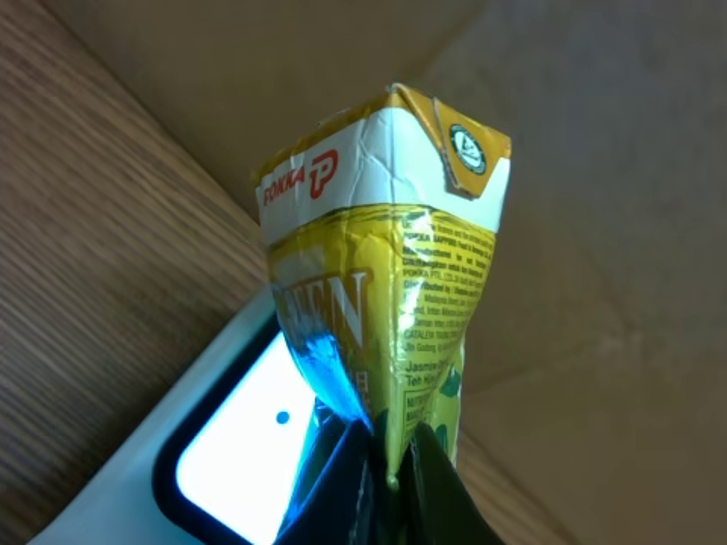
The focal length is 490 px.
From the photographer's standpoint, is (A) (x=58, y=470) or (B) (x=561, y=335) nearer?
(A) (x=58, y=470)

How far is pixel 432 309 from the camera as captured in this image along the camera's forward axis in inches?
3.33

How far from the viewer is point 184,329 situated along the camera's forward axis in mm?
225

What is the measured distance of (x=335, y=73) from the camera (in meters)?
0.21

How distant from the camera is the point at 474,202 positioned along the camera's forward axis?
90 mm

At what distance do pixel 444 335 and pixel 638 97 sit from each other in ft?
0.42

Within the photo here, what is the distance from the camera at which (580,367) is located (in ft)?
0.78

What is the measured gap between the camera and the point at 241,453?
0.486ft

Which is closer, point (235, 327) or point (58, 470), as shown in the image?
point (235, 327)

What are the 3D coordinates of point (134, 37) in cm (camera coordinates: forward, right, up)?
(24.8, -11.4, 11.7)

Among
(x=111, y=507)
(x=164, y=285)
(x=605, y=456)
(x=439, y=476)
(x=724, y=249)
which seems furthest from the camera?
(x=605, y=456)

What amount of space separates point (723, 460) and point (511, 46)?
22.2 cm

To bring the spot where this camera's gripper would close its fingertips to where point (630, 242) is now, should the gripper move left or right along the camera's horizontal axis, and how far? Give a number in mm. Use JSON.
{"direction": "right", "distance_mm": 102}

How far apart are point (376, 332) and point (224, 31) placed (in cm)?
19.4

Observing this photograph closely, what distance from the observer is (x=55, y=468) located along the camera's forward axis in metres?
0.18

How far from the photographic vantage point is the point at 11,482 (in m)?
0.17

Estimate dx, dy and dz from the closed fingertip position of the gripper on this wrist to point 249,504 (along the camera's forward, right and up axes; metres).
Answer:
(0.050, -0.038, -0.033)

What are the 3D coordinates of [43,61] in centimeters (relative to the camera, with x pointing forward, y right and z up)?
(23.9, -15.2, 10.1)

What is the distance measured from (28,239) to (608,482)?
31.8cm

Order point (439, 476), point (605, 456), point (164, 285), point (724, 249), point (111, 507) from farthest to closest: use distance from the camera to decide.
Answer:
point (605, 456) → point (164, 285) → point (724, 249) → point (111, 507) → point (439, 476)

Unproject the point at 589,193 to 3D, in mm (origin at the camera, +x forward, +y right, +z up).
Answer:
(186, 88, 31)

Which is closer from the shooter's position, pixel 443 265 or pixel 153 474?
pixel 443 265

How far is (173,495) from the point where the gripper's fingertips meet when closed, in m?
0.07

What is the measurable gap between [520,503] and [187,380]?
23.6 cm

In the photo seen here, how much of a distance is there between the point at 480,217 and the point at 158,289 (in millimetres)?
177

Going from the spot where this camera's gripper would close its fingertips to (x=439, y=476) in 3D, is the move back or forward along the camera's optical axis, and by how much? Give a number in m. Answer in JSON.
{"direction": "back", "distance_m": 0.025}

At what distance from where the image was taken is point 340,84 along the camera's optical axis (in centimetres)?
21.0
